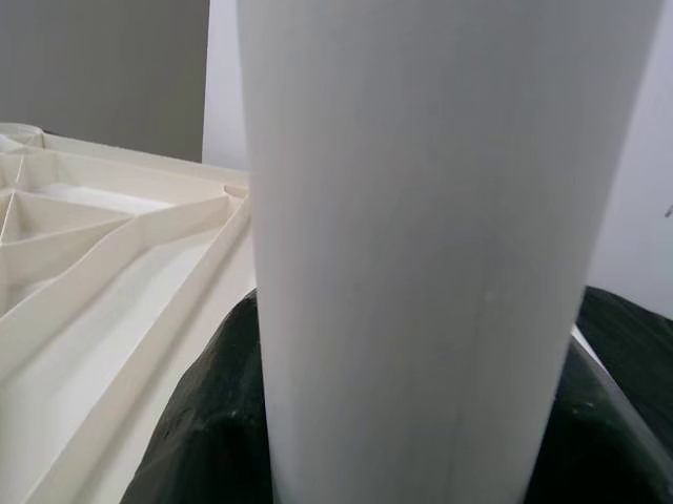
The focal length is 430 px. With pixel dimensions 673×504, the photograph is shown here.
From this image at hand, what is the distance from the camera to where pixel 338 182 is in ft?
0.160

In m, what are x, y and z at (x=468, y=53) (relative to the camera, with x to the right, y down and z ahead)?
(0.014, -0.020, 0.044)

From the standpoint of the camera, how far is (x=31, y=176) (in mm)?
337

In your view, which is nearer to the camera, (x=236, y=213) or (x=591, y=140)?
(x=591, y=140)

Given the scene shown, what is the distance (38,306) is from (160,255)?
0.092 metres

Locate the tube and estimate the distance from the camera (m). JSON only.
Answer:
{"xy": [422, 242], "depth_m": 0.050}

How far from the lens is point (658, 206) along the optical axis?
423 millimetres

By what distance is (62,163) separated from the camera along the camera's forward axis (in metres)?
0.374

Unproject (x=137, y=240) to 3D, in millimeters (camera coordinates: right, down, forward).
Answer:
(-143, -5, 304)

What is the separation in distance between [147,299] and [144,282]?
1.9 centimetres

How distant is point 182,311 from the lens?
0.835ft

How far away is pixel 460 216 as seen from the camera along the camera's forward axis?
1.92 inches

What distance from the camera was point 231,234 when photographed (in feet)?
1.154

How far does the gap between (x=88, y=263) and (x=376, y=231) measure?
0.261 meters

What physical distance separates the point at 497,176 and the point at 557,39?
0.049ft

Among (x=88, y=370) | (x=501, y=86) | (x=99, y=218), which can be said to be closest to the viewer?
(x=501, y=86)

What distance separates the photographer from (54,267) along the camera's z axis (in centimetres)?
25.9
